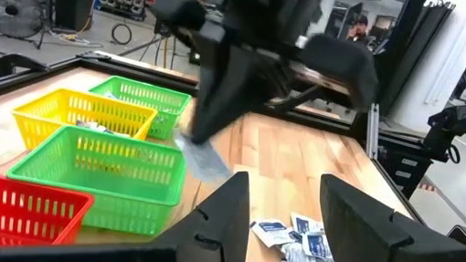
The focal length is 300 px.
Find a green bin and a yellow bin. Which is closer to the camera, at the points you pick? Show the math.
Green bin: pixel (121, 168), depth ≈ 39.1 cm
Yellow bin: pixel (64, 107), depth ≈ 47.6 cm
Comparison: 39.1 < 47.6
Answer: green bin
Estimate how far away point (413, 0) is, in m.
0.67
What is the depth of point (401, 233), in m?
0.06
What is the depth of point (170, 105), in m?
0.60
